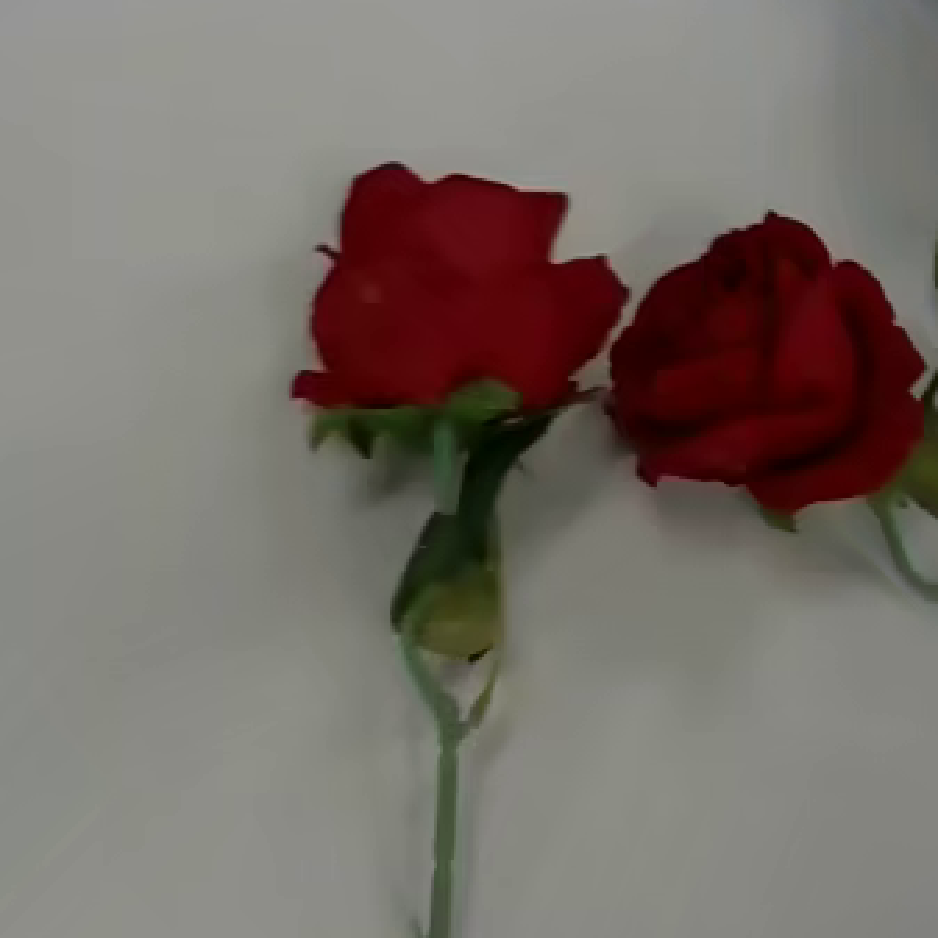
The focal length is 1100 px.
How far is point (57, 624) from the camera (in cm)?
29.5
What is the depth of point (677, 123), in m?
0.374
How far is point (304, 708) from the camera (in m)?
0.302
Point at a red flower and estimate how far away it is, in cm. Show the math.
Pixel: (783, 371)
Edge pixels: (633, 446), (892, 317)
Apparent size = √((892 − 633)² + (446 − 317)²) = 289 px
Physical size ≈ 7.8 cm
Depth = focal length × physical size / apparent size = 1100 × 7.8 / 289 = 29.7 cm
